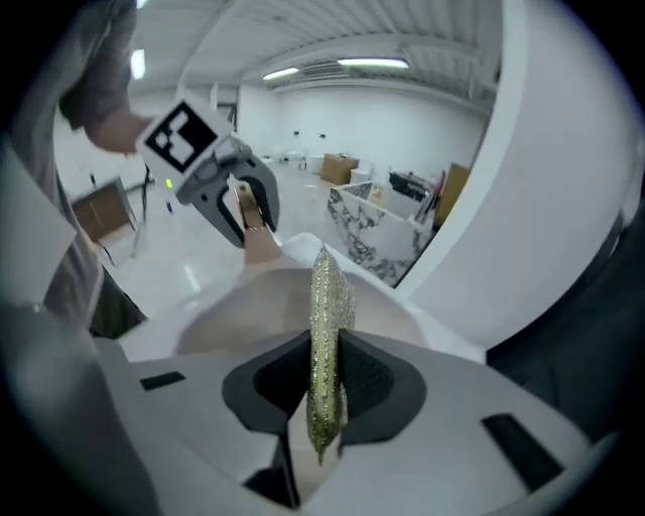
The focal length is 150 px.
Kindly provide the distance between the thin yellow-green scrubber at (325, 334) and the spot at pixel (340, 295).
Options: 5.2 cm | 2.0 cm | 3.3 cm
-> 3.3 cm
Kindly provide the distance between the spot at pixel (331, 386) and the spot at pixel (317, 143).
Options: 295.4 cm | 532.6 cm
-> 532.6 cm
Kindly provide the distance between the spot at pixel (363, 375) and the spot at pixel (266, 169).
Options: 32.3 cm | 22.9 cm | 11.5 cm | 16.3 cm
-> 22.9 cm
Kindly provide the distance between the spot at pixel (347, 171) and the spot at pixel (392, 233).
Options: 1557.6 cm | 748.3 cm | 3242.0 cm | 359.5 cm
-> 359.5 cm
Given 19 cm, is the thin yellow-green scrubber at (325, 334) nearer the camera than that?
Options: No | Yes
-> Yes
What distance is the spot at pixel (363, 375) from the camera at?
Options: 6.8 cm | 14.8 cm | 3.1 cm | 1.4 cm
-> 6.8 cm
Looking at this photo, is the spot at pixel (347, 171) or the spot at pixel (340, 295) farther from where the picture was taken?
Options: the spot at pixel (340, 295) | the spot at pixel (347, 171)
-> the spot at pixel (347, 171)
